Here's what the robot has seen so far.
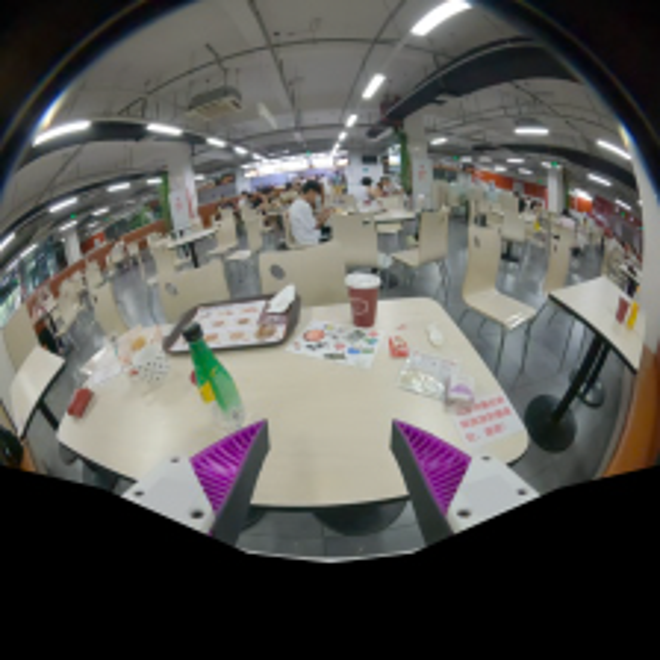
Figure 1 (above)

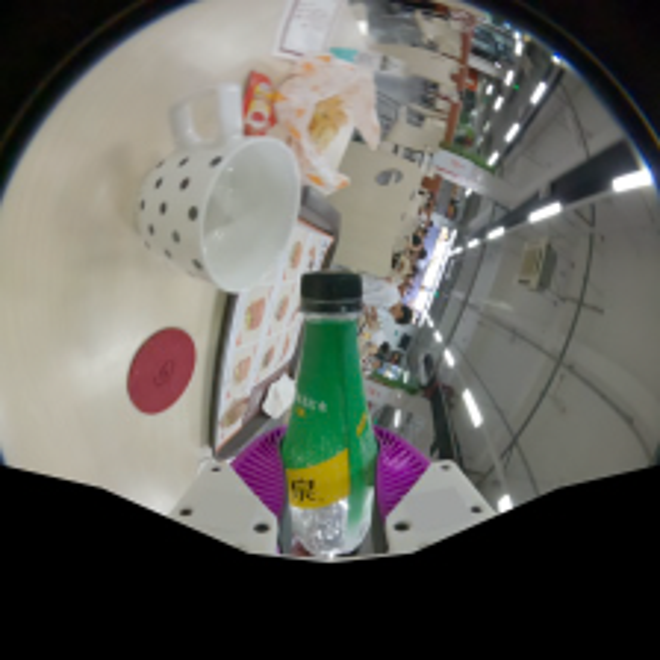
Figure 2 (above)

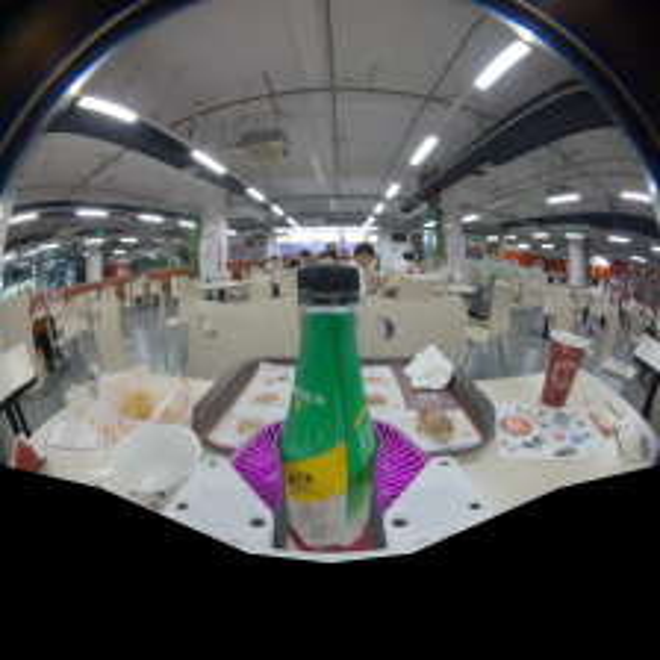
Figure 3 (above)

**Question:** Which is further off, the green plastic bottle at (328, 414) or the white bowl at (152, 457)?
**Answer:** white bowl

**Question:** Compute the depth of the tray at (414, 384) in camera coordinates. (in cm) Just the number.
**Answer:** 41.9

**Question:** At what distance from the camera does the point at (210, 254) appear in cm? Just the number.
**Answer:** 572.1

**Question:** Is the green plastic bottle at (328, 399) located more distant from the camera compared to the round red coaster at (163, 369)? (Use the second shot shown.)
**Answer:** no

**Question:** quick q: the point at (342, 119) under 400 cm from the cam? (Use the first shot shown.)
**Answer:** no

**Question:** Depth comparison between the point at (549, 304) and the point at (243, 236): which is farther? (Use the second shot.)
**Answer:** point at (549, 304)

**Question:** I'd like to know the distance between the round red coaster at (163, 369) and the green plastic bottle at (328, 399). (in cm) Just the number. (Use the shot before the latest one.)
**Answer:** 18.3

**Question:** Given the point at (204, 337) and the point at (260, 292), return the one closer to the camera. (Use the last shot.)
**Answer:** point at (204, 337)

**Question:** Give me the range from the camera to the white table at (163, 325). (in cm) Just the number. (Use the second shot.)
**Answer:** 18.2

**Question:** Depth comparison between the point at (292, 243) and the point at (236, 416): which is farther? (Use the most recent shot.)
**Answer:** point at (292, 243)

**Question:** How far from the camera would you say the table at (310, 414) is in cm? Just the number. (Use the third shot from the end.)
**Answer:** 45.3

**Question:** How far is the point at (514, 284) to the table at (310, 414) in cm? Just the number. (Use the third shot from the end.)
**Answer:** 333.1

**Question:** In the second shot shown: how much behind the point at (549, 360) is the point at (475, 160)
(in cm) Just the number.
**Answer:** 172.1

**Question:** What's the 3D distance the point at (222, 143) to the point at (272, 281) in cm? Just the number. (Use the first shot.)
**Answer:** 610.9

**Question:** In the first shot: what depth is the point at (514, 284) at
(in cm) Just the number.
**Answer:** 266.0

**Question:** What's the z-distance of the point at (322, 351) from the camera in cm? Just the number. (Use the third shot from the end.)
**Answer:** 60.8

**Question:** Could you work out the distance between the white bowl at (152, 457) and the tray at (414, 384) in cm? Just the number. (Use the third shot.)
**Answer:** 39.9

